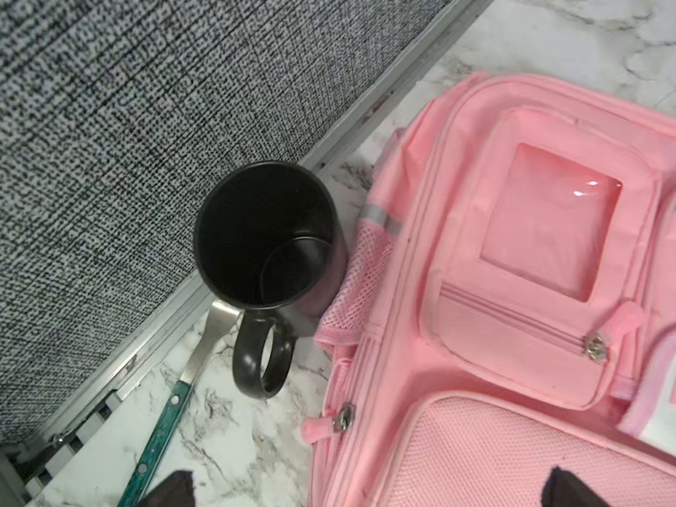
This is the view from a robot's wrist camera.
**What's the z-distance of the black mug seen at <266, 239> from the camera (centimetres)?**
roughly 26.0 centimetres

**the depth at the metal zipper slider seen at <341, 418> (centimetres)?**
roughly 18.3 centimetres

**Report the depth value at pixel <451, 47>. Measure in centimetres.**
roughly 34.5 centimetres

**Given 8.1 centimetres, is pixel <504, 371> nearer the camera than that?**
no

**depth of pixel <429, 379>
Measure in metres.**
roughly 0.190 metres

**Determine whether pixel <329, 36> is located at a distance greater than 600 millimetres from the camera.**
no

